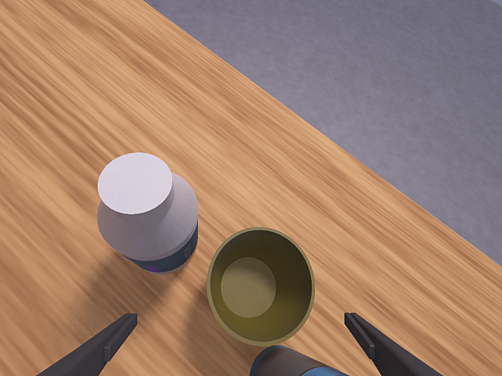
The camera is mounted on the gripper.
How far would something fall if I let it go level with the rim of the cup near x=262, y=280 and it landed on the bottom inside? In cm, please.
Approx. 4.7 cm
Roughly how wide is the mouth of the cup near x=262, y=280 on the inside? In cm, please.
Approx. 6.6 cm
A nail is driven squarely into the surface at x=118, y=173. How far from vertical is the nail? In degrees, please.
Approx. 0 deg
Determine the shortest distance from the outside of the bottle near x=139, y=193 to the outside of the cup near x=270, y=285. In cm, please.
Approx. 1.6 cm
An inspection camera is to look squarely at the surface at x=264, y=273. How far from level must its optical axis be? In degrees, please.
Approx. 90 deg
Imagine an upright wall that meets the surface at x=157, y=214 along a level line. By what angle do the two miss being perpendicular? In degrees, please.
Approx. 89 deg
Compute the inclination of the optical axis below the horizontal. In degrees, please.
Approx. 62 deg
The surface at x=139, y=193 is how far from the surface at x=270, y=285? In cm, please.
Approx. 13.9 cm
